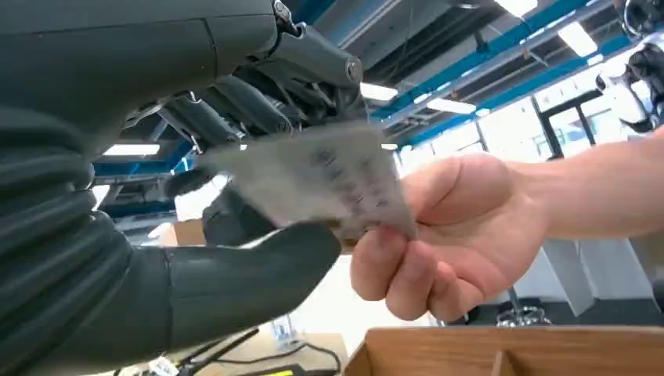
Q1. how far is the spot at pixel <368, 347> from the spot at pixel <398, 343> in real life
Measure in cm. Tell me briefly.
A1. Between the spot at pixel <398, 343> and the spot at pixel <368, 347>, the distance is 2.4cm.

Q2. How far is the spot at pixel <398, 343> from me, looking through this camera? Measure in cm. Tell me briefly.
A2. The spot at pixel <398, 343> appears at a camera distance of 21.2cm.

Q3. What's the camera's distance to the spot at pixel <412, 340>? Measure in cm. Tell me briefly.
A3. The spot at pixel <412, 340> is at a depth of 20.5cm.

